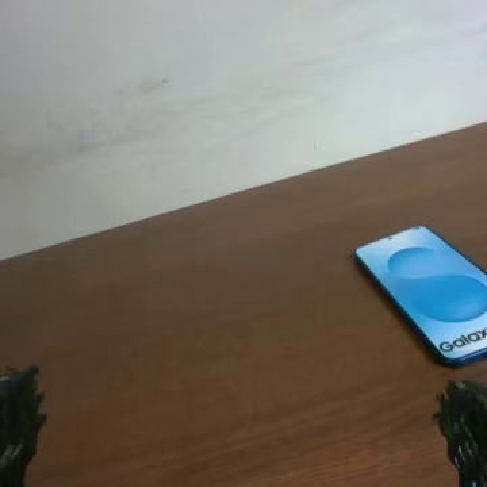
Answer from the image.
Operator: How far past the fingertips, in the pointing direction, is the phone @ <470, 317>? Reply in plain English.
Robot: In the pointing direction, the distance still to close between the jaws and the phone @ <470, 317> is 18.6 cm.
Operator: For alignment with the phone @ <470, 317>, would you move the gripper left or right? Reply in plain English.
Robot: The lateral correction needed for the phone @ <470, 317> is to the right.
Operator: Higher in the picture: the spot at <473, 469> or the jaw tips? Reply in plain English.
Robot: In the picture, the jaw tips appear higher than the spot at <473, 469>.
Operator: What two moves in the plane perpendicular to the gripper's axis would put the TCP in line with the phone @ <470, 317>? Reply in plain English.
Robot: In the gripper frame, pointing the fingers straight at the phone @ <470, 317> calls for a shift of 15.7 cm right and 11.1 cm down.
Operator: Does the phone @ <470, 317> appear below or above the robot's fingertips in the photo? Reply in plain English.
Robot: The phone @ <470, 317> appears above the robot's fingertips in the photo.
